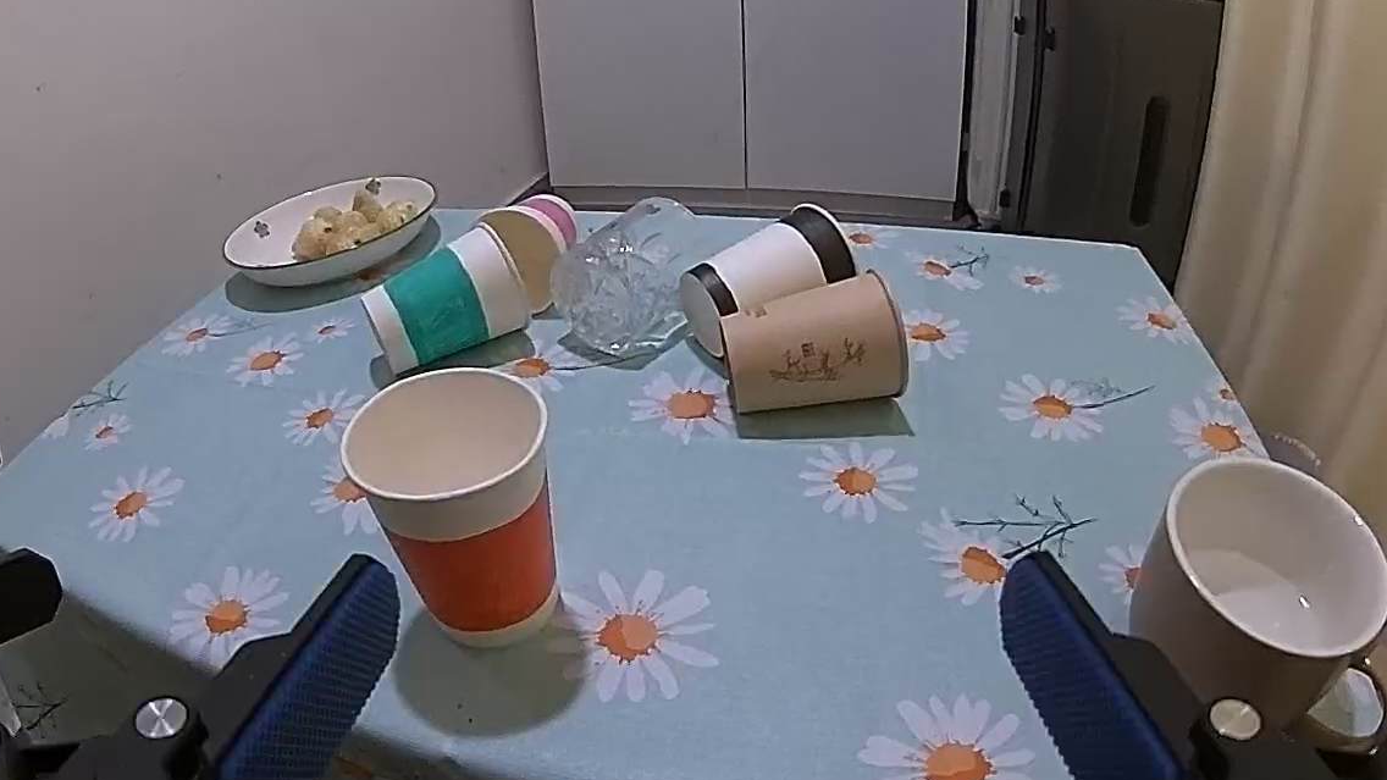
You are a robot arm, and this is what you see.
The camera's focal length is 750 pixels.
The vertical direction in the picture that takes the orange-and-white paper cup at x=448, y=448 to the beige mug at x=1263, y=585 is down.
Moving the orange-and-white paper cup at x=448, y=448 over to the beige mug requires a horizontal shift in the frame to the right.
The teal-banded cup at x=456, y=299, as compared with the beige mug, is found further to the left in the image.
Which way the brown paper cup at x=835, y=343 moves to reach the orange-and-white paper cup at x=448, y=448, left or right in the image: left.
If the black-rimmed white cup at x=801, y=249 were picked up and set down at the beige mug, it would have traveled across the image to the right.
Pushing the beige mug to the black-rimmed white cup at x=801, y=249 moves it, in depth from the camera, farther
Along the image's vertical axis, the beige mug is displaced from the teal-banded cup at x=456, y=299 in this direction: down.
